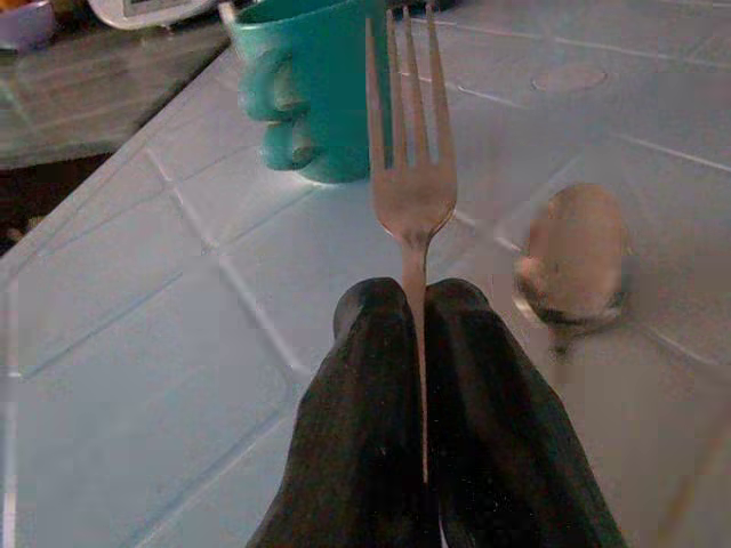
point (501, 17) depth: 421 millimetres
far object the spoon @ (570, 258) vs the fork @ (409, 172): the spoon
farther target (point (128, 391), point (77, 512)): point (128, 391)
